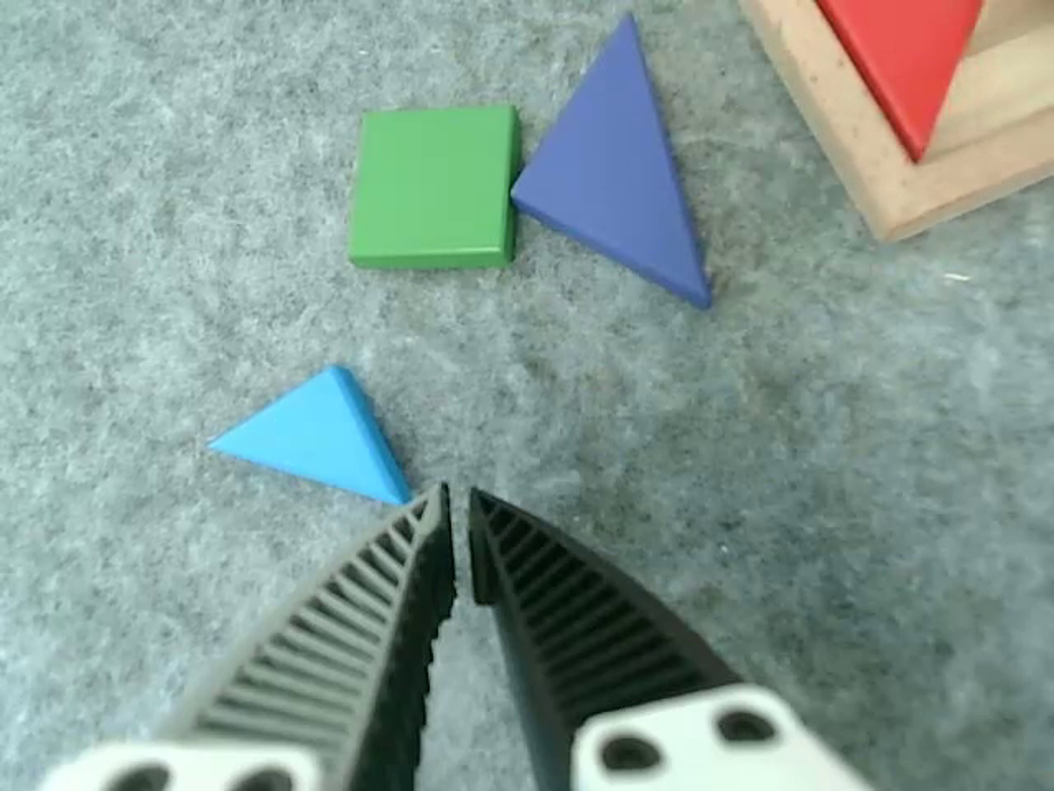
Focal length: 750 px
(1) Looking at the green square at x=432, y=185, how wide is it in centimetres?
Solution: 3.5 cm
(2) Compute the depth of the green square at x=432, y=185 in camera coordinates. [centimetres]
Solution: 16.1 cm
